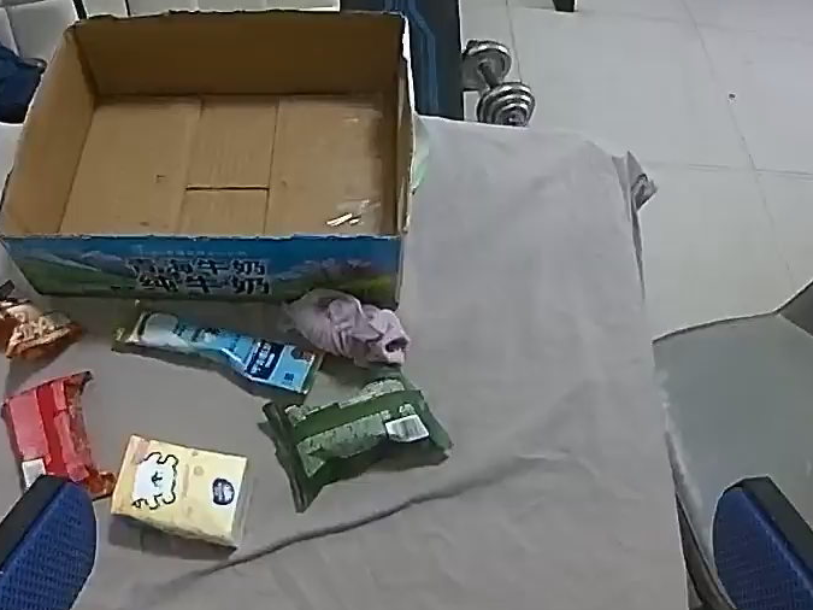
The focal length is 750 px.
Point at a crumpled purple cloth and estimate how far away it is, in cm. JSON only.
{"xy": [351, 323], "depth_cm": 55.3}
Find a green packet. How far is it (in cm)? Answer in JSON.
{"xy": [357, 434], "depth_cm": 51.5}
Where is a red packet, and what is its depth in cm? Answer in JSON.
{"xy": [47, 421], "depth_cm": 51.6}
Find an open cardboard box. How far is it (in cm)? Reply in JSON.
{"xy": [24, 163], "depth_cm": 55.5}
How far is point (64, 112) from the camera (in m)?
0.63
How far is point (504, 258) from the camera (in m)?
0.65
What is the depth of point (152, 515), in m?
0.47
